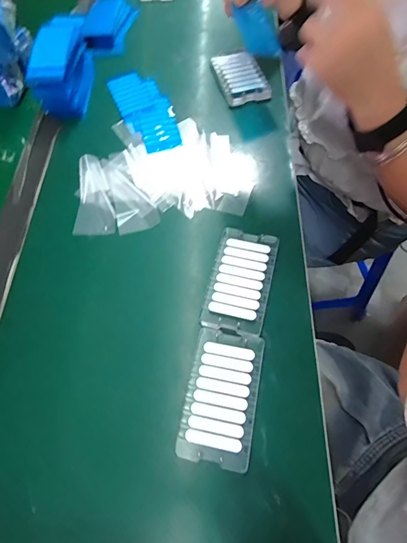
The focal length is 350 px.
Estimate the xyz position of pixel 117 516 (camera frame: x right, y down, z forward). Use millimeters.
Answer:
(-86, 243, 349)

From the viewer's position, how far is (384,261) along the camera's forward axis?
0.82 meters

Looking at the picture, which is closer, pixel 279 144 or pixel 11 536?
pixel 11 536

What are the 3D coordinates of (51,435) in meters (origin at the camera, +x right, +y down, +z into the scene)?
(-0.158, 0.171, 0.366)

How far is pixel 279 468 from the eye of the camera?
31.8cm

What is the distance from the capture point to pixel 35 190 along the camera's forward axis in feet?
1.57

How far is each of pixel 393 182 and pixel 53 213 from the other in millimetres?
446

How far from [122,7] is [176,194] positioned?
1.438 ft

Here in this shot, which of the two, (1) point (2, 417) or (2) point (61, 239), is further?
(2) point (61, 239)

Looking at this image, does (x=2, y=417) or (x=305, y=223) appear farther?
(x=305, y=223)

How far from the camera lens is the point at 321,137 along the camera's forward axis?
55.5cm

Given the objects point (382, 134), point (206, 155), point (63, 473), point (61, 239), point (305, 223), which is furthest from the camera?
point (305, 223)

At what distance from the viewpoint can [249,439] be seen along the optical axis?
321 millimetres

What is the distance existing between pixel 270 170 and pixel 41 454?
16.60 inches

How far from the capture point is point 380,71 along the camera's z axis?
380 mm

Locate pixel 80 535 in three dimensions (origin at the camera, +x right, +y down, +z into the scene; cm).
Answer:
(-11.4, 24.5, 32.6)

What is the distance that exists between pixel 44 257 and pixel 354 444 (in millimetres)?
459

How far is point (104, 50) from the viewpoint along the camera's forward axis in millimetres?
613

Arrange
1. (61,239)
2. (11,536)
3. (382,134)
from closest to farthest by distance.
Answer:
(11,536), (382,134), (61,239)

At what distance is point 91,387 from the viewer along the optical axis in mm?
405

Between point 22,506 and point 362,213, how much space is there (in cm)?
62.6

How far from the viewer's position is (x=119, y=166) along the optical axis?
0.49 meters

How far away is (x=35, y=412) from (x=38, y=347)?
6.9 cm
